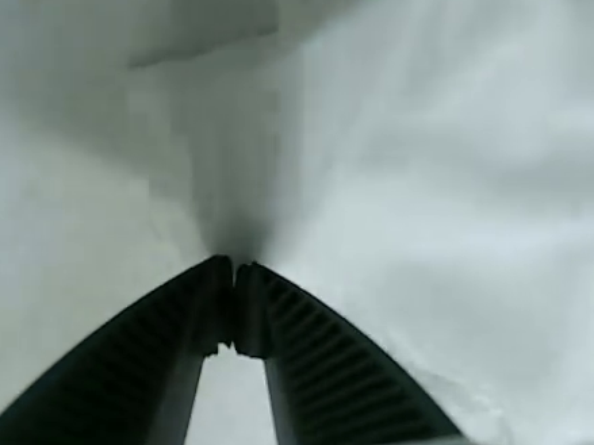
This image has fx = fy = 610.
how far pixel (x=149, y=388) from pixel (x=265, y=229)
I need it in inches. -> It's about 2.1 in.
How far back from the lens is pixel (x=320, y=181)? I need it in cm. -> Looks like 13.4 cm.
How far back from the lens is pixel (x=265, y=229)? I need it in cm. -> I'd say 14.0 cm.
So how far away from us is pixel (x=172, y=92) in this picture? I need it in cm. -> Maybe 12.5 cm.
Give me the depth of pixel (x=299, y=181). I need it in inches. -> Somewhere near 5.3 in.
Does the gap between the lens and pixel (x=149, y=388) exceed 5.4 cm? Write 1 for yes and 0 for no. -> 1
